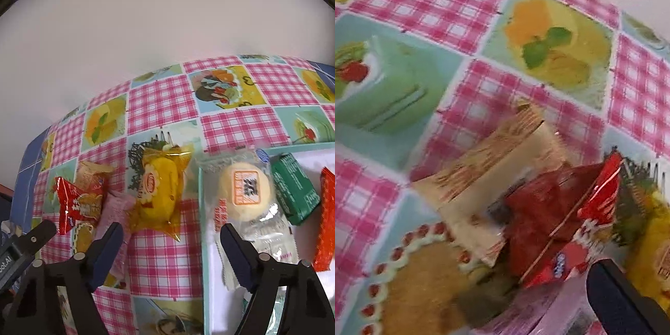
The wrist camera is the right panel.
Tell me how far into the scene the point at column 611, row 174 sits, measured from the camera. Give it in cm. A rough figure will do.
14 cm
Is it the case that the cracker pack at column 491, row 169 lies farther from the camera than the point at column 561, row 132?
no
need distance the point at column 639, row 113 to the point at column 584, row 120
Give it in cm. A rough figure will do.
7 cm
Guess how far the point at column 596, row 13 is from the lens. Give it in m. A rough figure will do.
0.33 m
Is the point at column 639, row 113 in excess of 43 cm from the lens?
no
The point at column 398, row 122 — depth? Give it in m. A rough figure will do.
0.22 m
